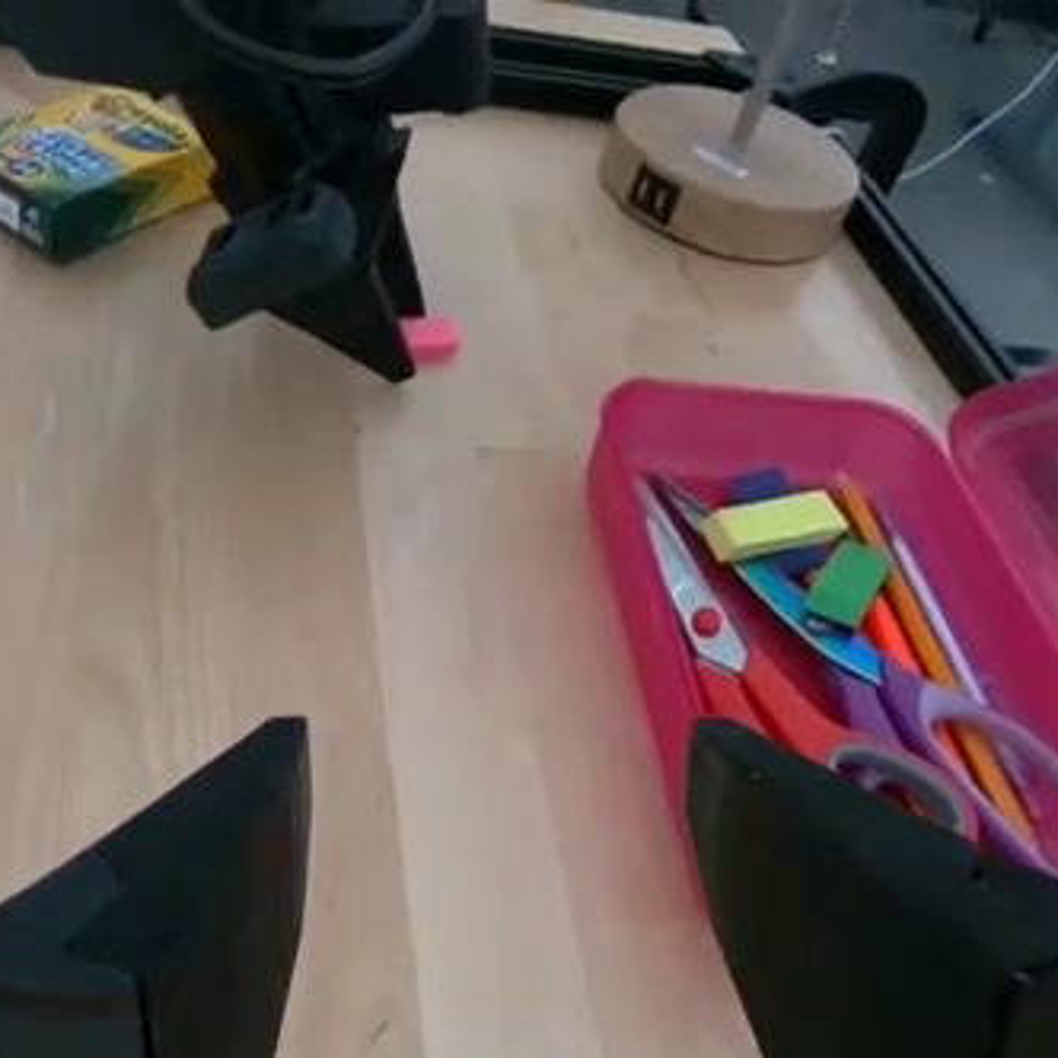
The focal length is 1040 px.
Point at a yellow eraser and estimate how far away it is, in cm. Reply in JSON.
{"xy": [763, 527], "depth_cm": 37.7}
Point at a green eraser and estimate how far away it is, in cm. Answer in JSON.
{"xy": [855, 568], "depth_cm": 37.0}
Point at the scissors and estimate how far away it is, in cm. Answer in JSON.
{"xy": [897, 702], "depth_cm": 33.2}
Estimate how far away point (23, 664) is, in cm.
30.9
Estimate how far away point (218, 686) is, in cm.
31.6
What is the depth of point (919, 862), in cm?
7.2
